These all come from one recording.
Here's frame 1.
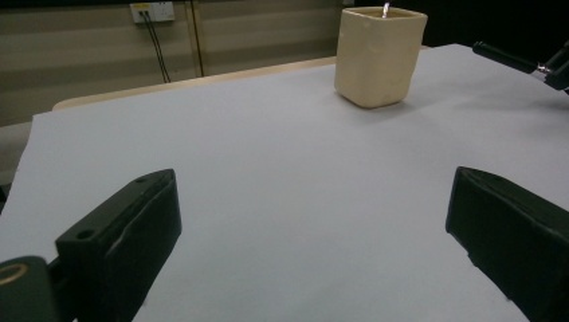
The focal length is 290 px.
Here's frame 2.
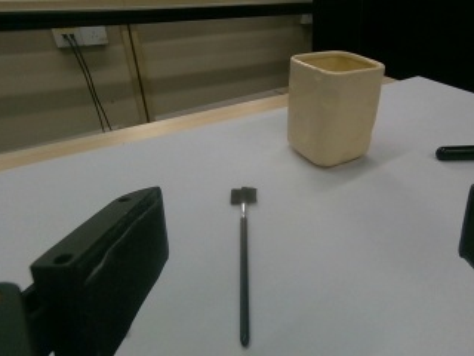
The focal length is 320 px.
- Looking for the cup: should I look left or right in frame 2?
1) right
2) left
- 1)
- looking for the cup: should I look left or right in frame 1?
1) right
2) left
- 1)
